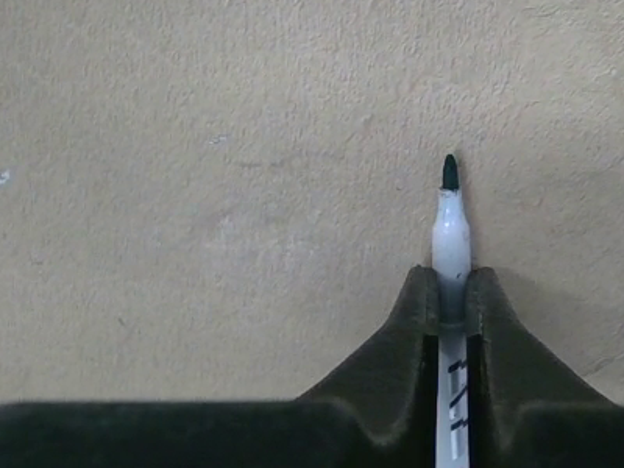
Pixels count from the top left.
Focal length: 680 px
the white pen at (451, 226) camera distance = 140 mm
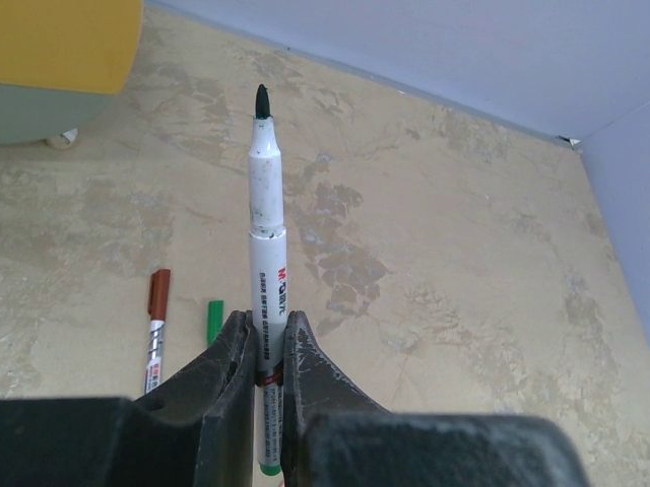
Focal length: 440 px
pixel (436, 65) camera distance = 621 mm
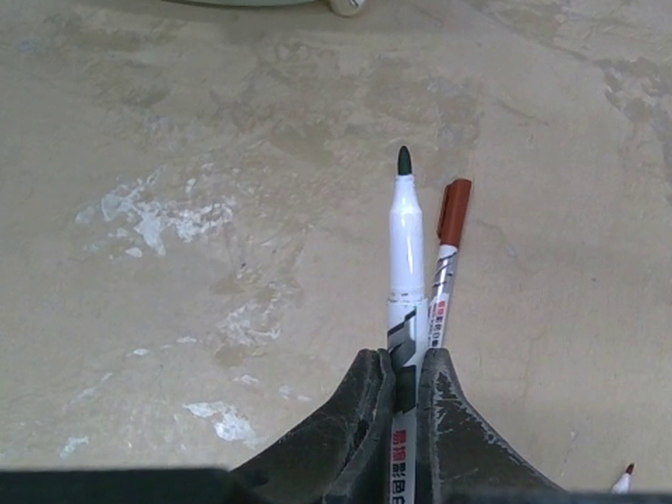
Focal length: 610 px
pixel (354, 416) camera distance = 97 mm
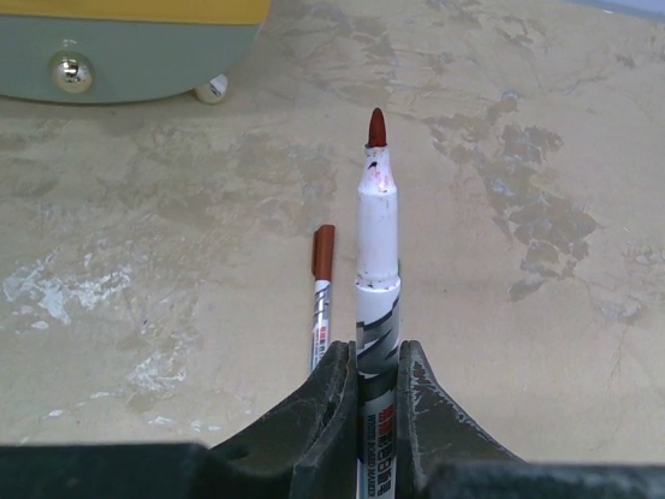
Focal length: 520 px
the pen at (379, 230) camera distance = 102 mm
